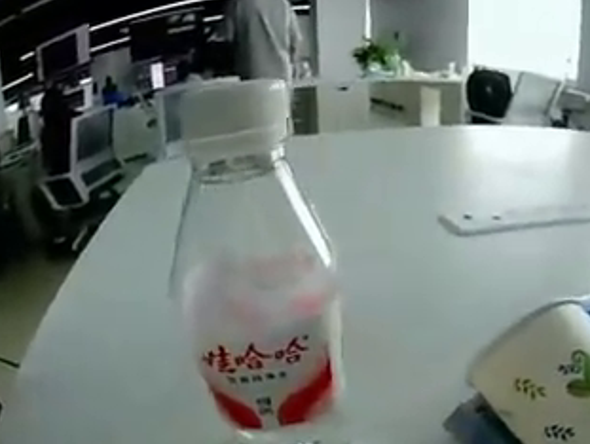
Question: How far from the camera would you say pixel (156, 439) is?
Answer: Pixel (156, 439) sits about 20.4 cm away.

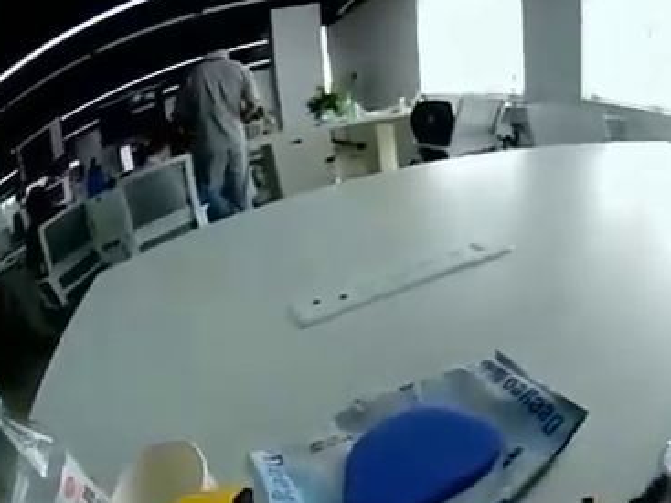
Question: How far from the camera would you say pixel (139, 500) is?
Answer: Pixel (139, 500) sits about 17.3 cm away.

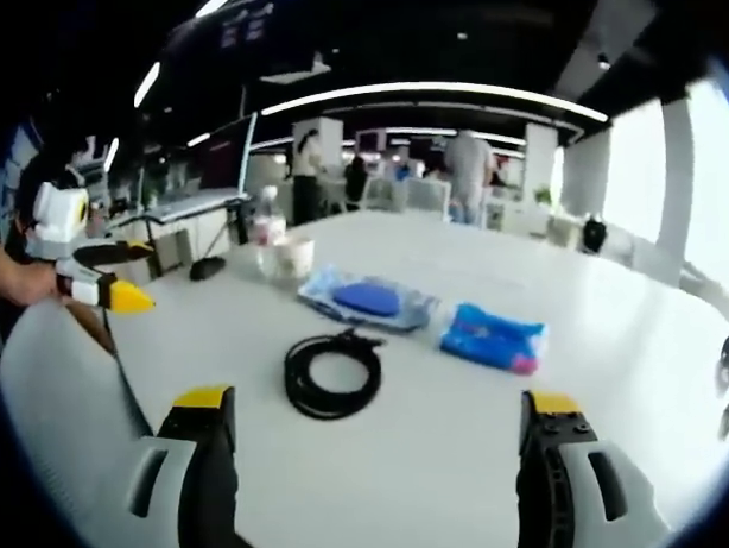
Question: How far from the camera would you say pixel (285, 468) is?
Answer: Pixel (285, 468) sits about 14.9 cm away.

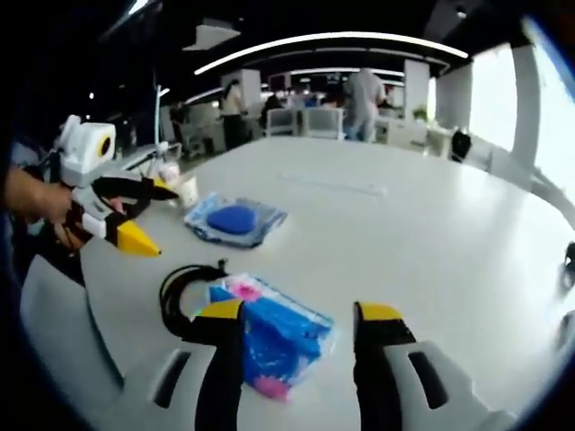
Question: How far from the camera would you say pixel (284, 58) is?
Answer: Pixel (284, 58) sits about 407.9 cm away.

